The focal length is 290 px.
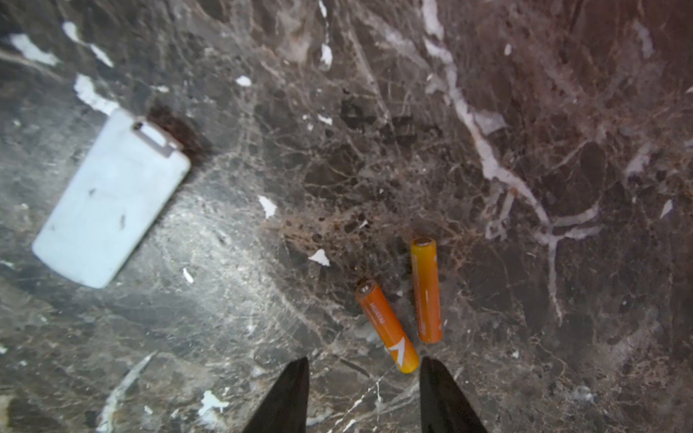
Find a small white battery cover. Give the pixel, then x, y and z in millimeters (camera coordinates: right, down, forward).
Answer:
(114, 200), at (-75, -5, 99)

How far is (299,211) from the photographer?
0.114 metres

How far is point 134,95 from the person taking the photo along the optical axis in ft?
0.322

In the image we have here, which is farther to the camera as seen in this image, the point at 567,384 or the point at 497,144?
the point at 567,384

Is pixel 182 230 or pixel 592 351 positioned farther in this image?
pixel 592 351

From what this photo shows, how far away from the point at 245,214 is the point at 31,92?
0.071 meters

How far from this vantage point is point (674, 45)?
10.9 cm

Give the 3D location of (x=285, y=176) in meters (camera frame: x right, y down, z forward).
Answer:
(-0.022, -0.014, 0.110)

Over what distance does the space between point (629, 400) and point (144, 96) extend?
0.279 m

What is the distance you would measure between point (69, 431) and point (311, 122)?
15.8cm

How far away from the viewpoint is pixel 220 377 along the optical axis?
5.17 inches

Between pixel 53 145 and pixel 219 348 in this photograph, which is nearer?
pixel 53 145

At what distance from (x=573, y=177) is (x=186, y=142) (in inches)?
6.11

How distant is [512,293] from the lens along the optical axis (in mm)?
135

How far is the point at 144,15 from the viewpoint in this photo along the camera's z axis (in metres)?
0.092

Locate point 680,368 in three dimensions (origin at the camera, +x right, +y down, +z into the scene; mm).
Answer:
(197, 83, 162)

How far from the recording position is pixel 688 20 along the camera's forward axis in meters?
0.107

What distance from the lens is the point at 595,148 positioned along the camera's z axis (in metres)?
0.119
